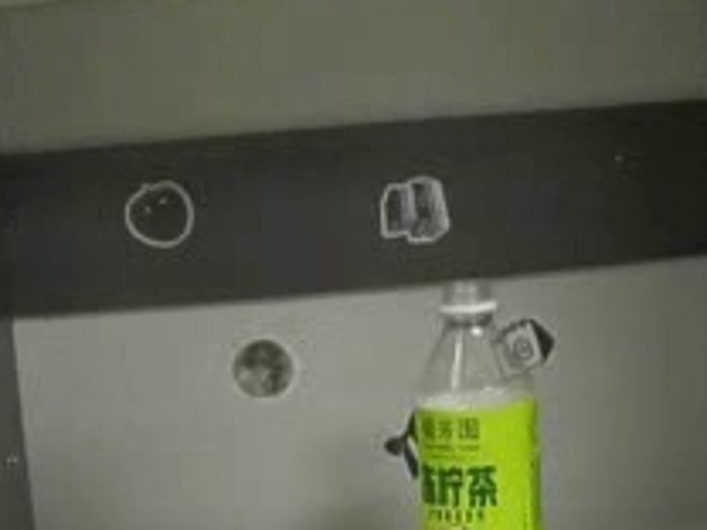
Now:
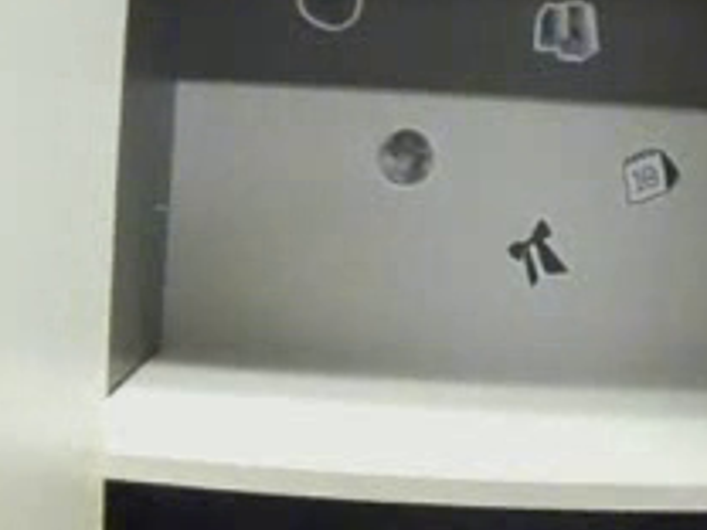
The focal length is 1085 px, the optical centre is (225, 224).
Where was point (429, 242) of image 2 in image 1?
[300, 453]
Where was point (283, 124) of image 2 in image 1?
[130, 352]
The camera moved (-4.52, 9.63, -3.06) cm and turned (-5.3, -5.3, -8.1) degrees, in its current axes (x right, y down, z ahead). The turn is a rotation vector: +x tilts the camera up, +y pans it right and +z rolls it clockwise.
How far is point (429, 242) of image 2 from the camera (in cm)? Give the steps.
Match in image 1: (300, 453)
Lens distortion: too large to triangulate
Depth ~ 73.9 cm
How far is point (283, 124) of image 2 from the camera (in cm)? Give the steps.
Match in image 1: (130, 352)
Lens distortion: too large to triangulate
Depth ~ 74.4 cm
